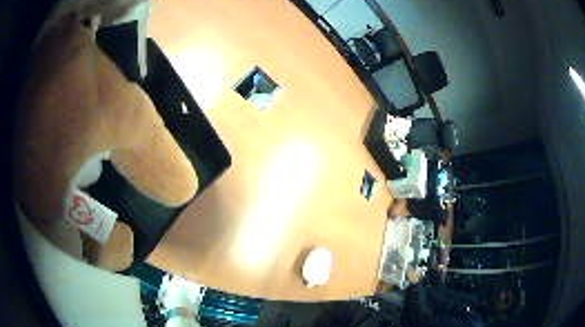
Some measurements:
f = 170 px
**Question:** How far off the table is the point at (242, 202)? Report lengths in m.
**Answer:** 0.000m

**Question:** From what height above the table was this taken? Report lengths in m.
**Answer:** 0.551m

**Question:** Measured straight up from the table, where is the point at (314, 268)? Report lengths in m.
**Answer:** 0.086m

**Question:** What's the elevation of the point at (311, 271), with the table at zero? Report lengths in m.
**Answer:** 0.082m

